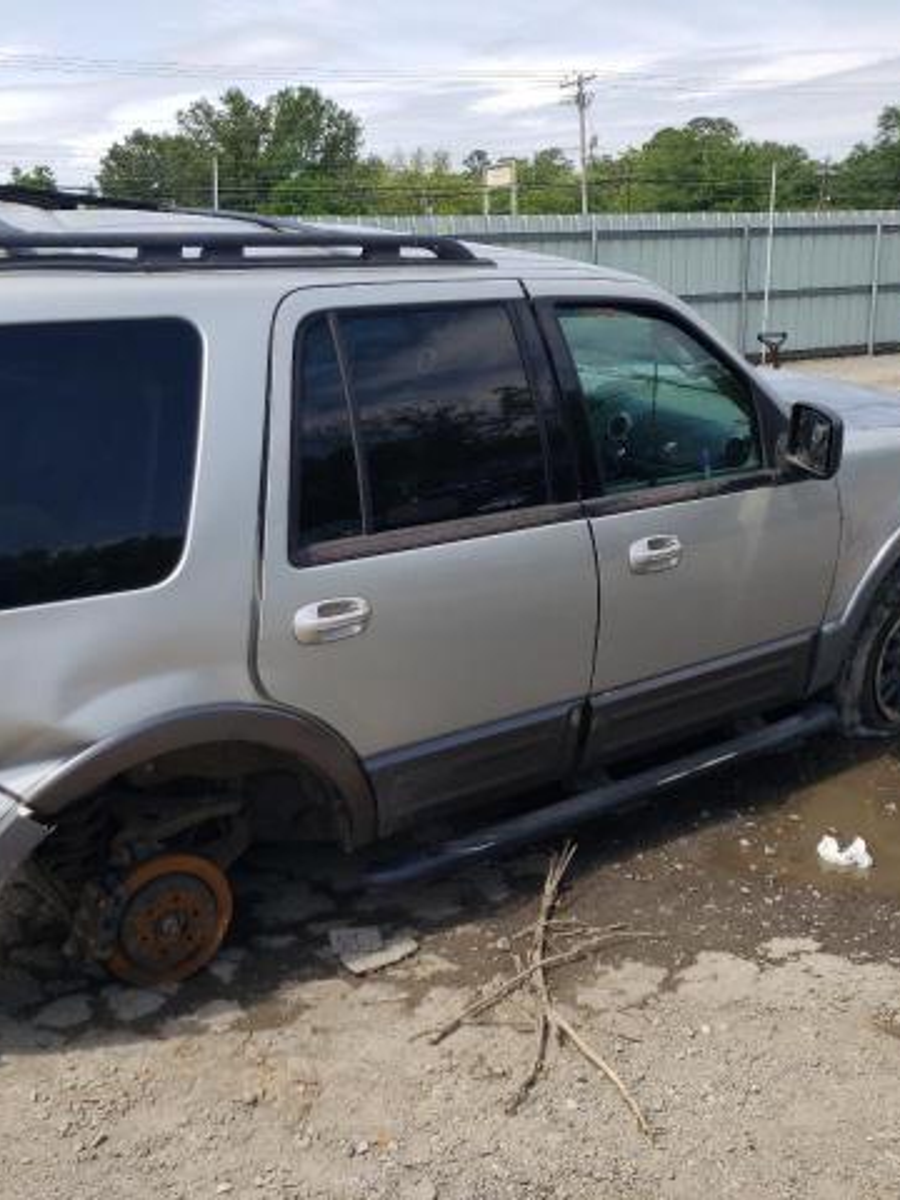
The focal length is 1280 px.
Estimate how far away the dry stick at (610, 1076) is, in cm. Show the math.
Edges: (550, 1012), (652, 1130)
True span ≈ 38.4 cm
Span in pixels = √((652 − 550)² + (1130 − 1012)²) = 156 px
Depth = focal length × true span ÷ span in pixels = 1280 × 38.4 ÷ 156 = 315.1 cm
